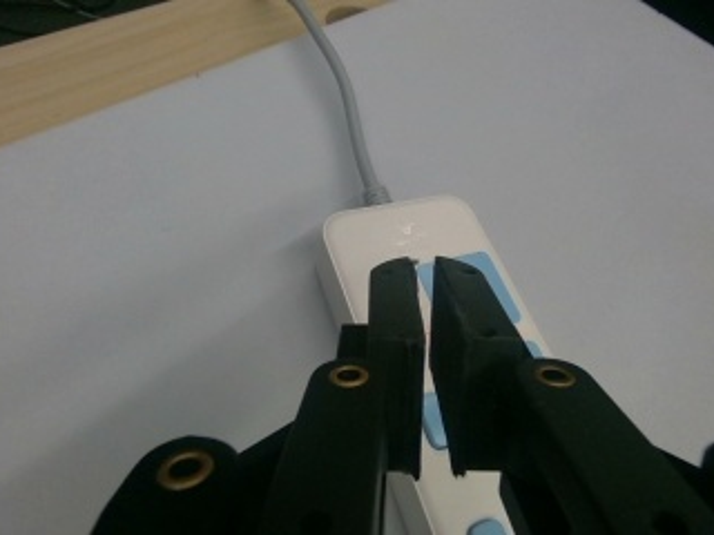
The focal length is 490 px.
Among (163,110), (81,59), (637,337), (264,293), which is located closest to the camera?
(264,293)

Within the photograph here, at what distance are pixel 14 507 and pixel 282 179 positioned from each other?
0.163m

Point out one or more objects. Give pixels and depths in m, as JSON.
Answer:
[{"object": "strip", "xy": [407, 228], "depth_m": 0.203}]

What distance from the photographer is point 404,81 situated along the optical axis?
0.985 feet

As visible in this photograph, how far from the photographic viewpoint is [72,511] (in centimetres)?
15.6

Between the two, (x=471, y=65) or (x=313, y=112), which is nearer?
(x=313, y=112)

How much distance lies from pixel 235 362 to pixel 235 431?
0.087ft

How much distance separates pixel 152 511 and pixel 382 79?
0.286m

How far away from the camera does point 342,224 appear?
19.9cm

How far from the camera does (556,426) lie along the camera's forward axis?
0.060 metres

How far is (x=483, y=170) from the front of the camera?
0.887 ft

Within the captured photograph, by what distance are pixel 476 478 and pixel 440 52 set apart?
0.273m

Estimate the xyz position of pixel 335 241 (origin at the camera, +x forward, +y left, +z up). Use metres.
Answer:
(0.194, 0.008, 0.010)

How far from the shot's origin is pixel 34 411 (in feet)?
0.557

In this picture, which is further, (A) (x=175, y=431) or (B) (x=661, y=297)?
(B) (x=661, y=297)

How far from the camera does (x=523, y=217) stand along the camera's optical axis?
0.257 metres

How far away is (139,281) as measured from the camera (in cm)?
20.1

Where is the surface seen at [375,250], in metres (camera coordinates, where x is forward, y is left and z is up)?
(0.194, -0.008, 0.007)
